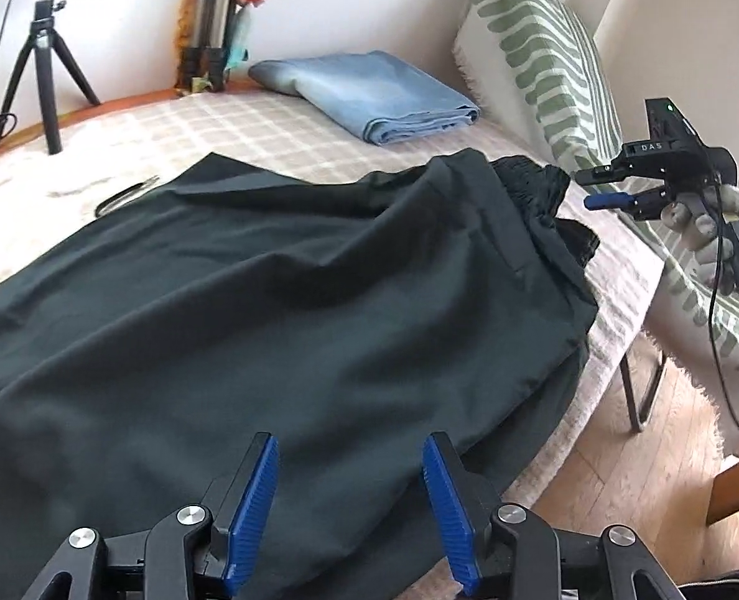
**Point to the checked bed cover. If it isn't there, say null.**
column 247, row 122

